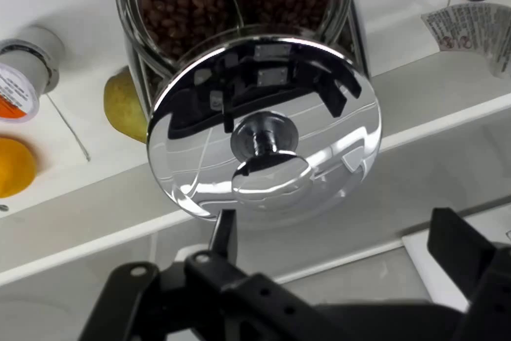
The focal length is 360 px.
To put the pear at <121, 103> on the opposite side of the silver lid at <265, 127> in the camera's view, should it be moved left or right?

right

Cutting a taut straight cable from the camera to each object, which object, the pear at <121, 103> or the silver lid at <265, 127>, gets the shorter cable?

the silver lid

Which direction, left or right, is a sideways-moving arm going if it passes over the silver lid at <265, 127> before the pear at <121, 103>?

left

